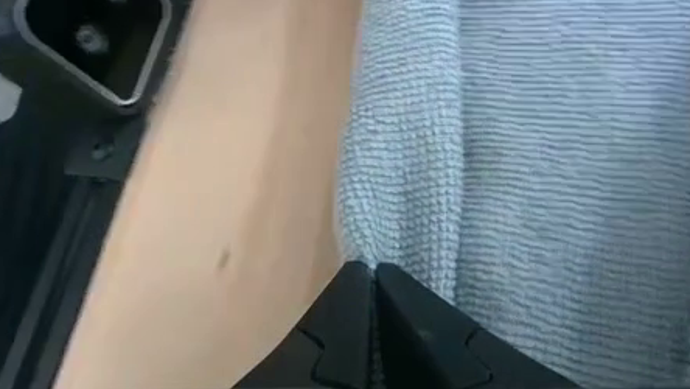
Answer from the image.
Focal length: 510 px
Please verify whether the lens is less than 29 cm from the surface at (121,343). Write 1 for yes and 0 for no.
1
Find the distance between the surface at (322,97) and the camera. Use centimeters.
14.7 cm
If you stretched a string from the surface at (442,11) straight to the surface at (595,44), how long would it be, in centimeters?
3.7 cm
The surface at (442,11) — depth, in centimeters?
12.0 cm
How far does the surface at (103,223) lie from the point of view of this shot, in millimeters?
152 mm
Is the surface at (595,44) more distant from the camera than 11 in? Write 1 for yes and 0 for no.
0
